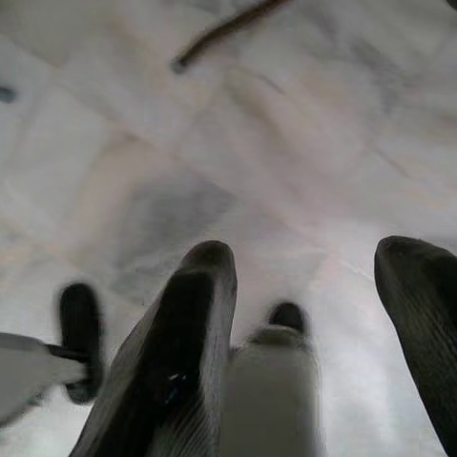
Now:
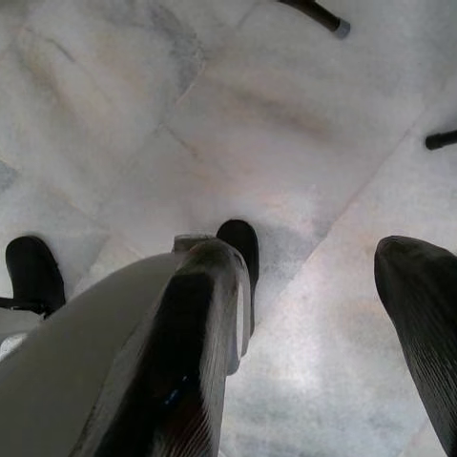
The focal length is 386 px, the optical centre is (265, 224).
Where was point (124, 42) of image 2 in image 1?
[329, 74]
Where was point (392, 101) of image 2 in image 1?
out of view
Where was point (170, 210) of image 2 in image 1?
[382, 226]
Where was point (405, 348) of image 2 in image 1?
on the gripper
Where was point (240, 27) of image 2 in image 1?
[437, 54]
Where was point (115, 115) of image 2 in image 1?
[325, 140]
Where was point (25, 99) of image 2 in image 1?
[239, 130]
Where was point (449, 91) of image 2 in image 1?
out of view
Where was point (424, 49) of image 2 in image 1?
out of view
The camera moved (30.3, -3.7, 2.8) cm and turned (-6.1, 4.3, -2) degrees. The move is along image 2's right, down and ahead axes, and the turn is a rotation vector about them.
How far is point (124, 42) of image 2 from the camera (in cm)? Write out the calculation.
Match in image 1: (329, 74)
Lens distortion: small
Corrected for the turn = (329, 74) rotated by (6.1, -4.3, 2) degrees = (308, 28)
Disparity in x = 308 - 124 = 184 px
Pixels from centre = 308 - 265 = 43 px
Depth = (focal length * move right - pixels from centre * move ahead) / disparity = (386 * 30.3 - 43 * 2.8) / 184 = (11695.8 - 120.4) / 184 = 11575.4 / 184 = 62.9 cm
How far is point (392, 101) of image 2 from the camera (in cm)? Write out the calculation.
Match in image 1: out of view, so can't triangulate
Depth ~ 63.5 cm
